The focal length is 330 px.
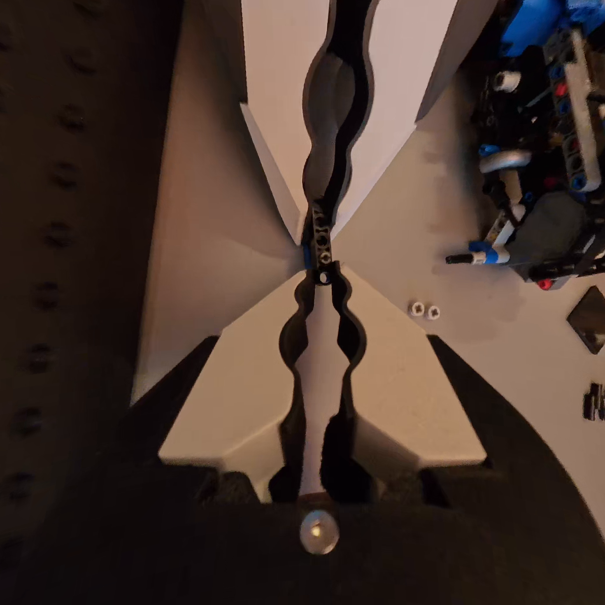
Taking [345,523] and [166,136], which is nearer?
[345,523]

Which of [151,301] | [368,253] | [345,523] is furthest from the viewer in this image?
[368,253]

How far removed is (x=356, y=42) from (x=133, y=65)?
88 mm

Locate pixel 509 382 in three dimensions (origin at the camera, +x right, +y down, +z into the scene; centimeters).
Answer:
(12.4, 4.7, 18.9)

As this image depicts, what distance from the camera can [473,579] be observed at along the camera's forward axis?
43 mm

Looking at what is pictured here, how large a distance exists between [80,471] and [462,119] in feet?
0.82

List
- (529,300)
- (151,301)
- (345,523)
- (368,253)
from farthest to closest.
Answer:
(529,300) → (368,253) → (151,301) → (345,523)

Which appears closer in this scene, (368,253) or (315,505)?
(315,505)

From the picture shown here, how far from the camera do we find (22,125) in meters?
0.12

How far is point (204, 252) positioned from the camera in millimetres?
153

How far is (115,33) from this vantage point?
130mm

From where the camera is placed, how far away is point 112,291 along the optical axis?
13.2cm

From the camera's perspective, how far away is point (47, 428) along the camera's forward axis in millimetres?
121

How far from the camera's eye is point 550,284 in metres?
0.16

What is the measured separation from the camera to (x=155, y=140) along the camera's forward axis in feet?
0.47

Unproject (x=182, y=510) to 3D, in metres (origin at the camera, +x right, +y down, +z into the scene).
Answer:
(-0.018, 0.032, 0.053)

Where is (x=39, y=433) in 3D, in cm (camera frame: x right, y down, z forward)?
(-8.9, 4.5, 12.1)

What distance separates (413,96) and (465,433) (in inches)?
4.25

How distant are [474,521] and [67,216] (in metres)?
0.15

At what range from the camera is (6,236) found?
12.0cm

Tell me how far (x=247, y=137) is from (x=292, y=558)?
162 millimetres

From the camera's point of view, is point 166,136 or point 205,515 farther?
point 166,136

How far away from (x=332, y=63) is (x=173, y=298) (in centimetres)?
14.2
